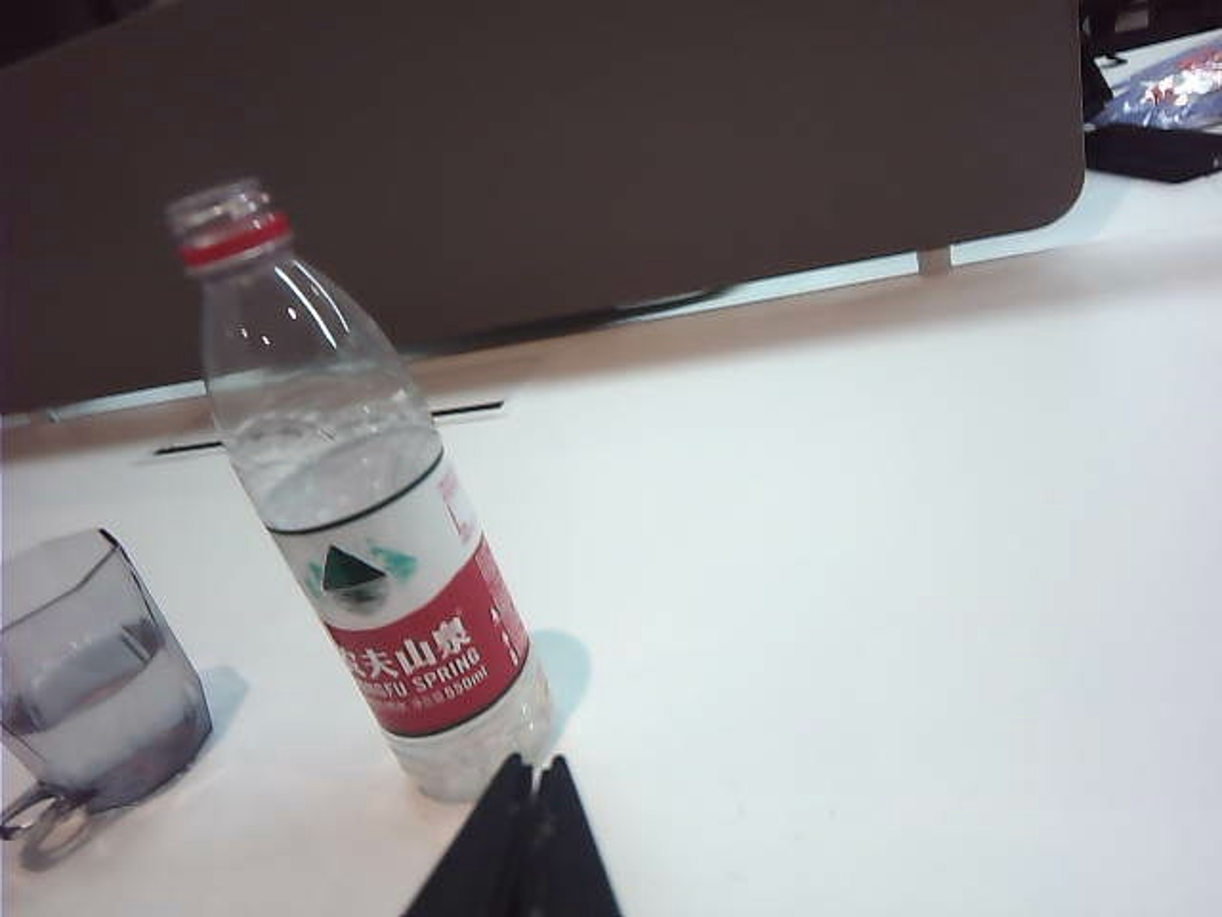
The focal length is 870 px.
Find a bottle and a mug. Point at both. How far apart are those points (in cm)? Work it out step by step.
Bottle: at (365, 518), depth ~ 26.6 cm
Mug: at (94, 673), depth ~ 34.9 cm
Difference in the image plane ~ 14.9 cm
Depth difference = 34.9 - 26.6 = 8.3 cm
Straight-line distance = sqrt(difference in the image plane**2 + depth difference**2) = sqrt(14.9**2 + 8.3**2) = 17.1 cm
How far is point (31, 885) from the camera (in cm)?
35.2
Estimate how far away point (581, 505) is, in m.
0.50
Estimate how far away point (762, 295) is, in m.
0.72
